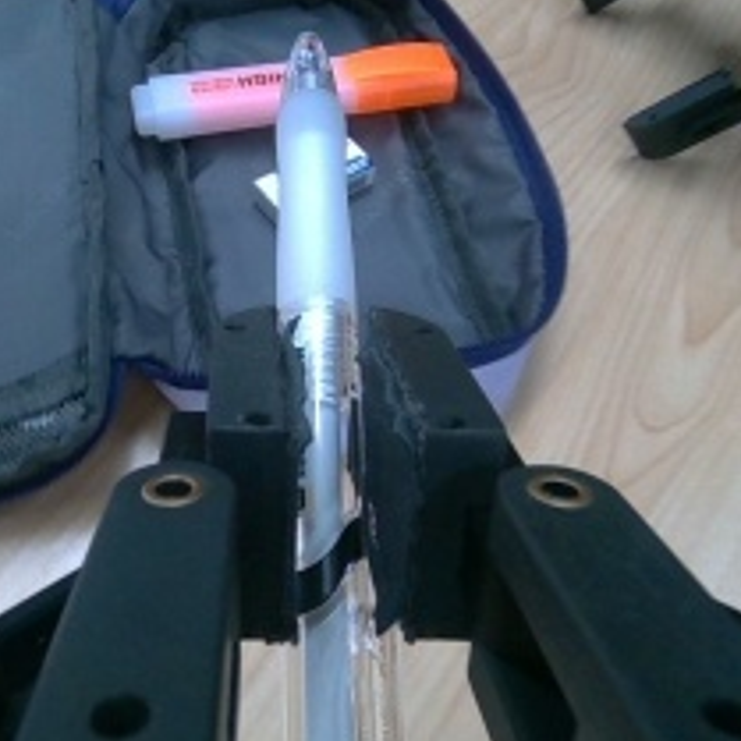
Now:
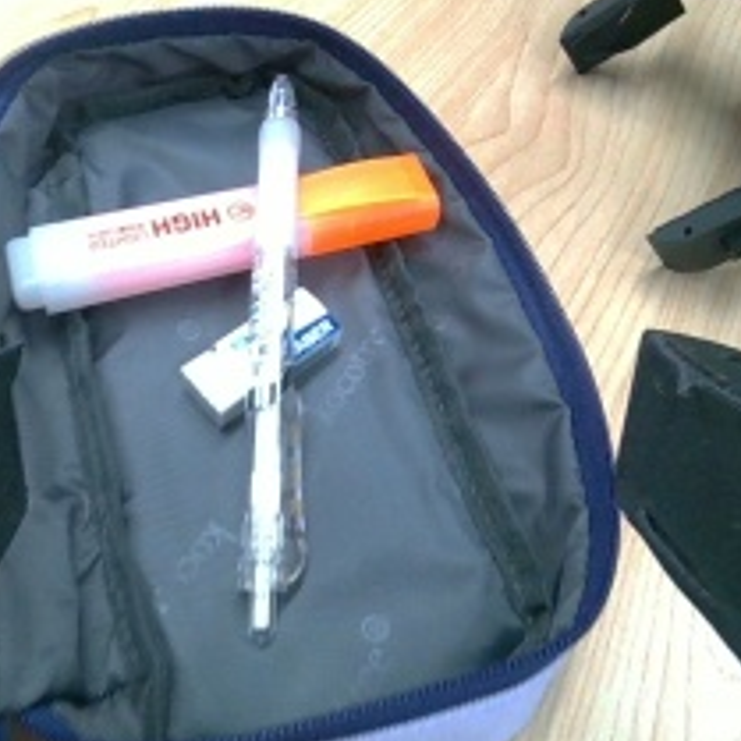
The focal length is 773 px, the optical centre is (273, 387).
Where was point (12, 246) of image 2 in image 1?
[135, 90]
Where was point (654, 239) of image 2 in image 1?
[628, 127]
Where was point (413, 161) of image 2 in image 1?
[439, 48]
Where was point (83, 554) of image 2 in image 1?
[175, 299]
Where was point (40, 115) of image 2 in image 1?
[158, 8]
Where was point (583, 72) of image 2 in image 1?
[592, 12]
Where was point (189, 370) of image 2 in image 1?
[259, 183]
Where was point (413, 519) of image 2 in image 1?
[417, 295]
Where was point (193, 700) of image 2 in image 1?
hidden
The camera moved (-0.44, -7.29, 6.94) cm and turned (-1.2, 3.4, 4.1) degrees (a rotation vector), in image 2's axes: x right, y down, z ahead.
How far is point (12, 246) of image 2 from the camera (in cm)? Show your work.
In image 1: (135, 90)
Lens distortion: small
Corrected for the turn = (135, 90) rotated by (1.2, -3.4, -4.1) degrees = (64, 80)
Shift in y = 80 − 246 = -166 px
Pixels from centre = 80 − 387 = -307 px
Depth = (focal length × move down − pixels from centre × move ahead) / shift = (773 × (-7.29) − (-307) × 6.94) / (-166) = (-5635.17 − (-2130.58)) / (-166) = -3504.59 / (-166) = 21.1 cm
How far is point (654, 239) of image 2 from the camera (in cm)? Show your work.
In image 1: (628, 127)
Lens distortion: small
Corrected for the turn = (628, 127) rotated by (1.2, -3.4, -4.1) degrees = (557, 93)
Shift in y = 93 − 239 = -146 px
Pixels from centre = 93 − 387 = -294 px
Depth = (focal length × move down − pixels from centre × move ahead) / shift = (773 × (-7.29) − (-294) × 6.94) / (-146) = (-5635.17 − (-2040.36)) / (-146) = -3594.81 / (-146) = 24.6 cm
